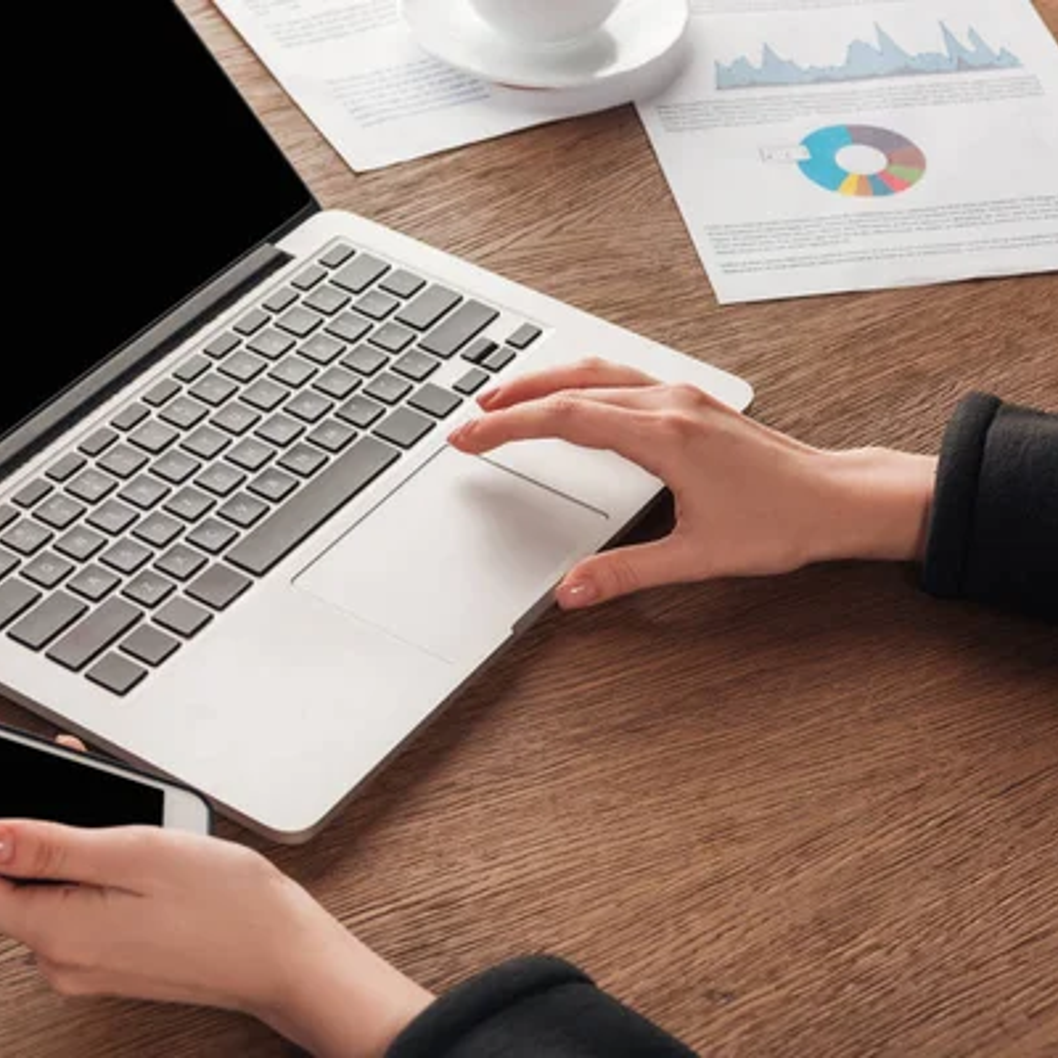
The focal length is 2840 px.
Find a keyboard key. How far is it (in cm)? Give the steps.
Pixel: (313, 506)
Endpoints: (236, 564), (387, 445)
Size in the image = √((387 - 236)² + (564 - 445)²) = 192 px
True size ≈ 7.4 cm
Depth = focal length · true size / size in the image = 2840 · 7.4 / 192 = 109.5 cm
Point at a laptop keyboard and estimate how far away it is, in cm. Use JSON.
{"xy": [220, 466], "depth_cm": 111.2}
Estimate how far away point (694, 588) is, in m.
1.09
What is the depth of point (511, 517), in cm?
109.8
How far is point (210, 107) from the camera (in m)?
1.18
